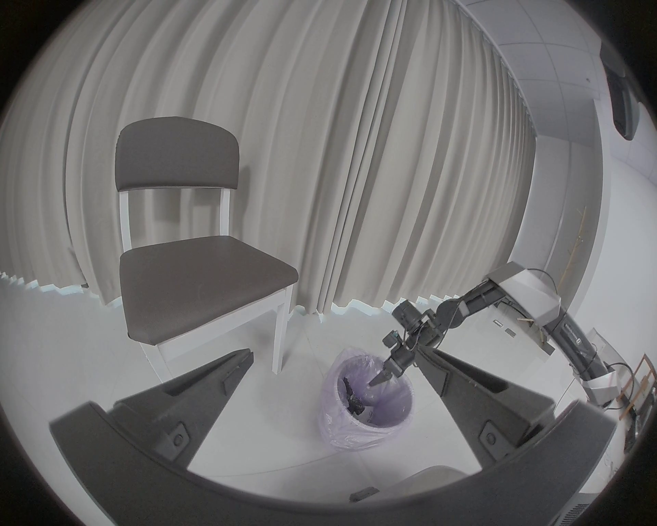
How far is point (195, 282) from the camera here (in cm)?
28.8

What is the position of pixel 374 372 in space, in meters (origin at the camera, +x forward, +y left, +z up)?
(0.482, -0.139, -0.332)

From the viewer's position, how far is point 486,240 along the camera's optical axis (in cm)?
143.4

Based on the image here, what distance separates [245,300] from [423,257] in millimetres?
1245

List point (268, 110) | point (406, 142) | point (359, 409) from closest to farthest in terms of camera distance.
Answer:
1. point (359, 409)
2. point (268, 110)
3. point (406, 142)

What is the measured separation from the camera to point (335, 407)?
0.33 m

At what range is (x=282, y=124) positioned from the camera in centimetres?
55.8

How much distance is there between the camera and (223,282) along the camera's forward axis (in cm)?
31.6

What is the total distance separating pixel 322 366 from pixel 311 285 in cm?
40.0

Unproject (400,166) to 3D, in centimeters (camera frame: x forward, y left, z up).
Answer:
(83.6, -38.3, 52.6)

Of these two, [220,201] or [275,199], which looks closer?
[220,201]

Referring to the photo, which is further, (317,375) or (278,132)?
(317,375)

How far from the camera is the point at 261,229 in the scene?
0.71 m

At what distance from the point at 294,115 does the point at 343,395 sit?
3.108ft

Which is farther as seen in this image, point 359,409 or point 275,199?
point 275,199

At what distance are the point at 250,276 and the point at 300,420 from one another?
1.618 ft

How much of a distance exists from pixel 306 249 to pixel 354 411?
70.1 centimetres

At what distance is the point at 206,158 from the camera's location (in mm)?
424

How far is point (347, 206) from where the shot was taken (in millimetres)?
770

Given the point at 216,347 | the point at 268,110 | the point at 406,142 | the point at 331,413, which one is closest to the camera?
the point at 331,413

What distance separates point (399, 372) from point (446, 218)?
1.15 meters

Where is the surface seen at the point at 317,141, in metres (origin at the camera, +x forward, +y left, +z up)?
(0.620, 0.047, 0.493)

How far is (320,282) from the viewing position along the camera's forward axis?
0.90 meters
